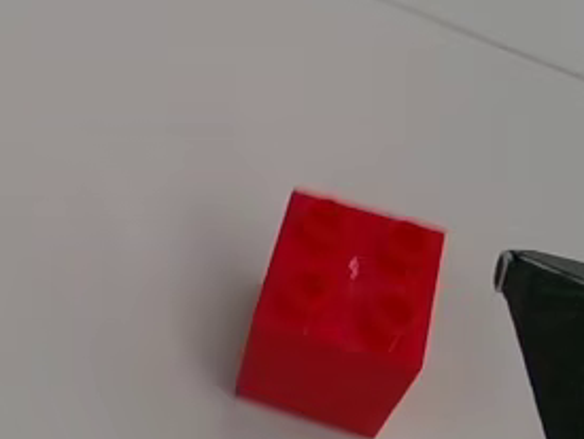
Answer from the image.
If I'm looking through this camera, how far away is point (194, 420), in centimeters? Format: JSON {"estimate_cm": 16.3}
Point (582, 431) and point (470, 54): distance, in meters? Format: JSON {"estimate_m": 0.164}
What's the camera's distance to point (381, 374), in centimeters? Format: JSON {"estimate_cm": 14.7}
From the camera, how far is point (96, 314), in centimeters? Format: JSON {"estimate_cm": 17.0}
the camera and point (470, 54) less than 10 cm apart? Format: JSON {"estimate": false}
